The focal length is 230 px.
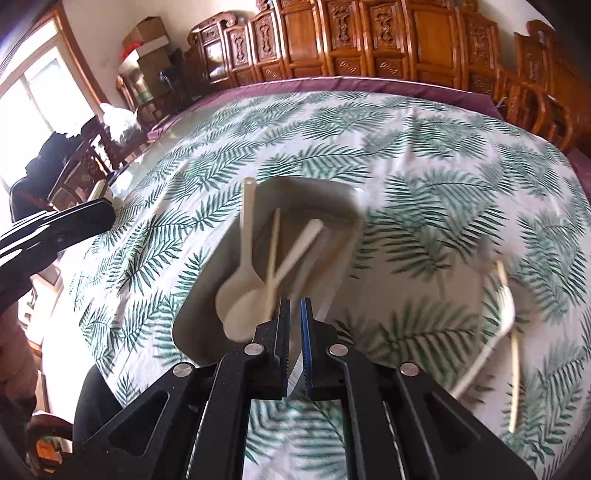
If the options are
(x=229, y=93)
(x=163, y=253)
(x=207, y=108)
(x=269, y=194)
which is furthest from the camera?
(x=229, y=93)

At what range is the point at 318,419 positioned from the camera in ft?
0.509

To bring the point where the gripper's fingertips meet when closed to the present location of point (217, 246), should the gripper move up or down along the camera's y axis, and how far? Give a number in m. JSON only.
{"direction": "up", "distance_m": 0.039}

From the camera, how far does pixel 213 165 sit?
0.414m

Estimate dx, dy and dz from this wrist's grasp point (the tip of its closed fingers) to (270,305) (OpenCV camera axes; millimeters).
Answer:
(-24, 15, 76)

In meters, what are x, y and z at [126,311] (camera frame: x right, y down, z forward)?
(-0.256, 0.095, 0.268)

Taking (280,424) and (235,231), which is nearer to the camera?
(280,424)

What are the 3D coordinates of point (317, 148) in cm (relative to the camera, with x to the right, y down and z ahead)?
(4.0, -17.2, 36.1)

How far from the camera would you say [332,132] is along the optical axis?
0.379m

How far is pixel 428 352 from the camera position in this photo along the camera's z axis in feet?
0.534

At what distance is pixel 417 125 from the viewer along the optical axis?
345 mm

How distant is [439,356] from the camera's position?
157 mm

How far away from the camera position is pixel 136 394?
0.631 feet

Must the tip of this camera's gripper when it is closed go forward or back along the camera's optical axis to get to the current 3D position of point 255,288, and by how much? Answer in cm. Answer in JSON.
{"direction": "forward", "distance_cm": 8.8}

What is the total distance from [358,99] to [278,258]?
18.23 inches

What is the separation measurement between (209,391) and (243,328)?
128 mm

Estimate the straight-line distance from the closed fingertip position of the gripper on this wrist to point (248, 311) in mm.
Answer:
88

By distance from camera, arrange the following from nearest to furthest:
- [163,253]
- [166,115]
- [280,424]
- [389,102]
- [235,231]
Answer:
1. [280,424]
2. [235,231]
3. [163,253]
4. [389,102]
5. [166,115]

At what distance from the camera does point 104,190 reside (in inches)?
18.80

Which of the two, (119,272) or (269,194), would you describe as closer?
(269,194)

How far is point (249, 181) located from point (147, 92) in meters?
1.838

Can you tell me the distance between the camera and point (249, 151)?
1.344ft

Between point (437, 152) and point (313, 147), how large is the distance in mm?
215

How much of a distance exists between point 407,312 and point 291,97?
61.7 cm

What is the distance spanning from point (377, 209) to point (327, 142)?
17.9 cm

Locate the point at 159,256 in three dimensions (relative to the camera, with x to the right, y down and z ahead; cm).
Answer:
(-21.1, 1.1, 31.2)

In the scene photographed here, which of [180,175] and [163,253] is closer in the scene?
[163,253]
